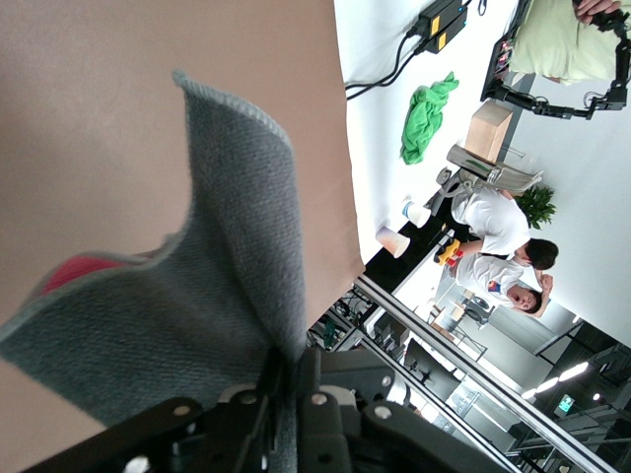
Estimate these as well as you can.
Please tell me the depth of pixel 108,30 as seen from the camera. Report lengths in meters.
0.368
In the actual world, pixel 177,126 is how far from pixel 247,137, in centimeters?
39.6
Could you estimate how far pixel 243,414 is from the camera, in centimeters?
10.9
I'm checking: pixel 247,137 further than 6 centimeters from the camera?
yes
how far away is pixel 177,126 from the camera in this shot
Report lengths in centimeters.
48.2
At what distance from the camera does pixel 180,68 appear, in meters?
0.444
